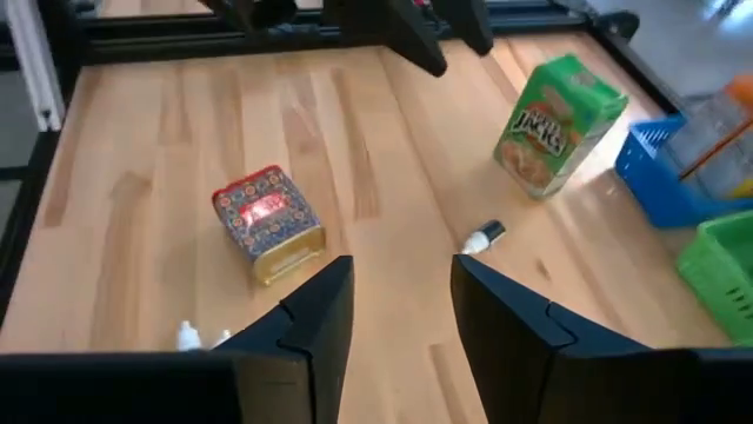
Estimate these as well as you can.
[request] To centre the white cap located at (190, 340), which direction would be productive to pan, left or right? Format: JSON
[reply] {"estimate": "left"}
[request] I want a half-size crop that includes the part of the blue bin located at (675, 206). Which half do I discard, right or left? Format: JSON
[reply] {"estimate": "left"}
